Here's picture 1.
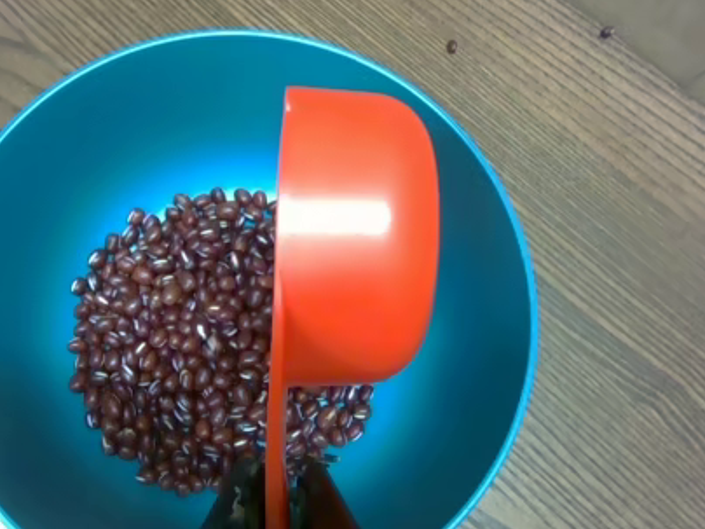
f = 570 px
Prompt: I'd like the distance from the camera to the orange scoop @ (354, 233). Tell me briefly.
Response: It's about 9.4 centimetres away.

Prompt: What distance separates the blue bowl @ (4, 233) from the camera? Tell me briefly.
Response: It's 16.3 centimetres away.

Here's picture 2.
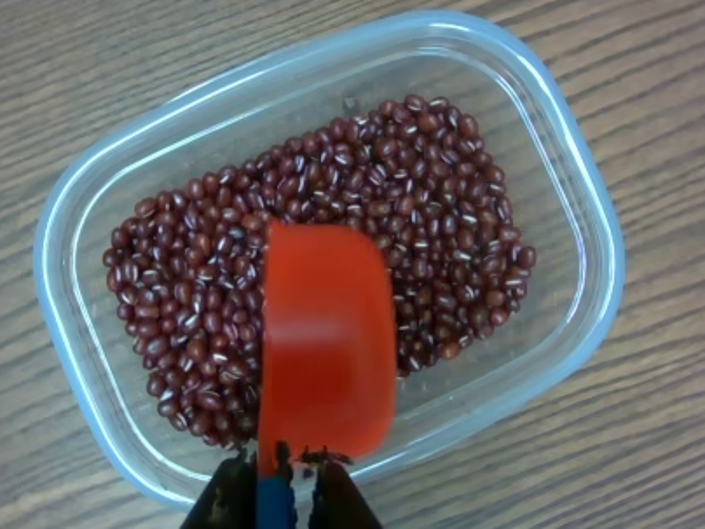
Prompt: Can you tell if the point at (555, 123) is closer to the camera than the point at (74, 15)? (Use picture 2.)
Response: Yes.

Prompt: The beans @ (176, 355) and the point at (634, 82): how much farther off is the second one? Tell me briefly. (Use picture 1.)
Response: By about 15.3 centimetres.

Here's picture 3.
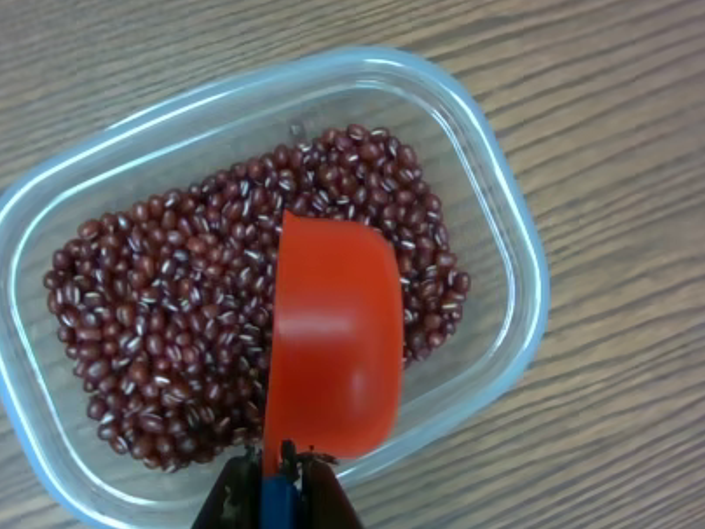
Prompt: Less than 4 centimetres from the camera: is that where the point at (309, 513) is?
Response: No.

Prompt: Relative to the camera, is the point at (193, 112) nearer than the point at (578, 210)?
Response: Yes.

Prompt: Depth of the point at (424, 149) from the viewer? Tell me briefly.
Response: Around 20.1 centimetres.

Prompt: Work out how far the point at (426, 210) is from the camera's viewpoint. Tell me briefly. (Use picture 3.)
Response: I'd estimate 20.5 centimetres.

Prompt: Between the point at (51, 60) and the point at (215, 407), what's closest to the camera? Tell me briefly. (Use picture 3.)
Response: The point at (215, 407) is closer.

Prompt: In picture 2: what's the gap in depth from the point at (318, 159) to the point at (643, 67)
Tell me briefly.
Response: Something like 5.3 centimetres.

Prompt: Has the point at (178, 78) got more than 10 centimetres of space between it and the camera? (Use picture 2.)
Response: Yes.

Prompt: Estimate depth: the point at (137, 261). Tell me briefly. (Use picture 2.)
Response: Roughly 17.8 centimetres.

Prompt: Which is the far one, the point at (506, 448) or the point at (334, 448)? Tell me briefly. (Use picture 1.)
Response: The more distant is the point at (334, 448).

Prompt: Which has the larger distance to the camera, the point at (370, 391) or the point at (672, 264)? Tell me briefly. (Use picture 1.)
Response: The point at (672, 264), I'd say.

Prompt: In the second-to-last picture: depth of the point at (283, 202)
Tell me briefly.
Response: Maybe 19.9 centimetres.

